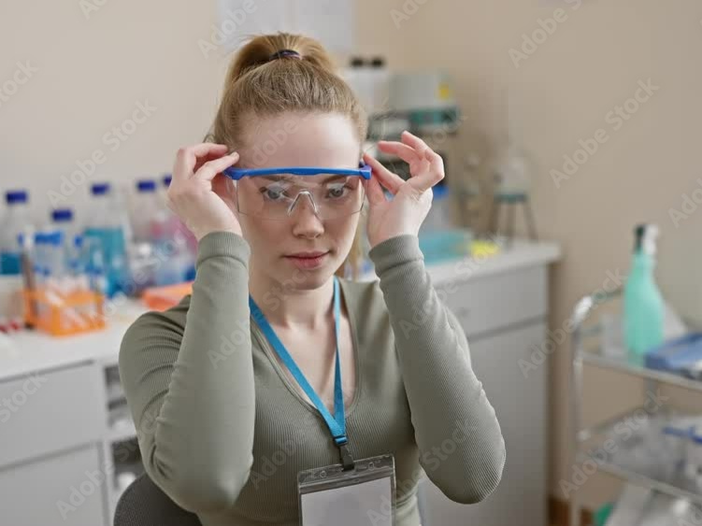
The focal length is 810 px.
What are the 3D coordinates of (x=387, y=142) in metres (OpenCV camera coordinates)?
(0.06, -0.19, 1.29)

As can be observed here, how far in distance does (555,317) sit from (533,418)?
0.35 metres

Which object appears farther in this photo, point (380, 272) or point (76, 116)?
point (76, 116)

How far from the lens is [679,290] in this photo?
2.41m

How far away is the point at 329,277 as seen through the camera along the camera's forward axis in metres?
1.26

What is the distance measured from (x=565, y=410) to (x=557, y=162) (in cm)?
85

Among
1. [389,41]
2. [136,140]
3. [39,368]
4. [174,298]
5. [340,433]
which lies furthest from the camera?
[389,41]

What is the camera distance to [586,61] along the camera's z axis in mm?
2517

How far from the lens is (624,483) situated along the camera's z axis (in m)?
2.47

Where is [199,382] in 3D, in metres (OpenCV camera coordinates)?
(-0.20, 0.15, 1.04)

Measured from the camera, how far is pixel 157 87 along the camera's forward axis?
2.46 m

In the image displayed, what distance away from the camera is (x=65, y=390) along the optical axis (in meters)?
1.73

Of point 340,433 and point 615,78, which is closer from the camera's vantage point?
point 340,433

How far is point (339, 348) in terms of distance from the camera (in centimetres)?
128

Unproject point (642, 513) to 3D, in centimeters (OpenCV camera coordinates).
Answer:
(82, 70, 226)

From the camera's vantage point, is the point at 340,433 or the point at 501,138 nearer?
the point at 340,433

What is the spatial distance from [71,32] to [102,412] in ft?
3.71

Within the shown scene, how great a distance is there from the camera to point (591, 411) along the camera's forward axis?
268 cm

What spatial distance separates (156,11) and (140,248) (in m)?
0.76

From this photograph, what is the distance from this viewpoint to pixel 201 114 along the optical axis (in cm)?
258

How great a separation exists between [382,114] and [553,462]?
1.36 meters

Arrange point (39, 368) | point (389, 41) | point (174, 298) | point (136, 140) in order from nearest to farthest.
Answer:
point (39, 368)
point (174, 298)
point (136, 140)
point (389, 41)
